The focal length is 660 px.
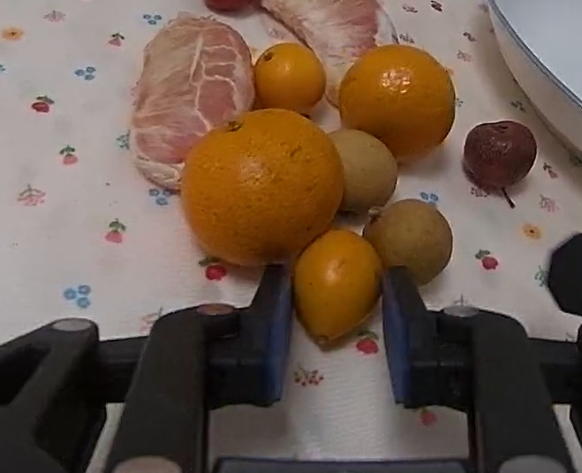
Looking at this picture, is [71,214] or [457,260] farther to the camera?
[457,260]

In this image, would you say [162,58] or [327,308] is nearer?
[327,308]

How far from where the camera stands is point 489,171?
21.8 centimetres

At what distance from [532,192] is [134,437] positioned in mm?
197

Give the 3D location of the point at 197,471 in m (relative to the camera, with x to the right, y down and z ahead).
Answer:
(-0.010, 0.026, 0.069)

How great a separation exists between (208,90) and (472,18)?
6.91 inches

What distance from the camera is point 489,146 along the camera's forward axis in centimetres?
21.6

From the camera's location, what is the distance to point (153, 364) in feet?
0.298

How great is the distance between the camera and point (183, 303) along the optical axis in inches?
6.69

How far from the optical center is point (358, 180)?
0.619 feet

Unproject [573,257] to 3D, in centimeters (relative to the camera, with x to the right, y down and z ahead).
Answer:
(6.3, 0.6, 13.8)

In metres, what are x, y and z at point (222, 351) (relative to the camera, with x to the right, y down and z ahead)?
(-0.011, 0.019, 0.106)

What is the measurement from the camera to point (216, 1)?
24.8cm

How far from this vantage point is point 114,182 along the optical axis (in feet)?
0.616

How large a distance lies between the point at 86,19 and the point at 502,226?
0.558 feet

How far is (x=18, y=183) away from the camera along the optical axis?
17.8 centimetres

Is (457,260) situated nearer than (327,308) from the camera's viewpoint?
No

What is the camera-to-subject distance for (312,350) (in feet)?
0.561

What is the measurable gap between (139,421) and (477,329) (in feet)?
0.178

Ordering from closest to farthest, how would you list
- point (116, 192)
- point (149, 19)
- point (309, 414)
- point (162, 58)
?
point (309, 414), point (116, 192), point (162, 58), point (149, 19)

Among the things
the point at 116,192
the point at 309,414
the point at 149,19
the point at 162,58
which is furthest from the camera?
the point at 149,19

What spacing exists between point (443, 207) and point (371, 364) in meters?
0.069

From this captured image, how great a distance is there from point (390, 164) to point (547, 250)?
68 mm
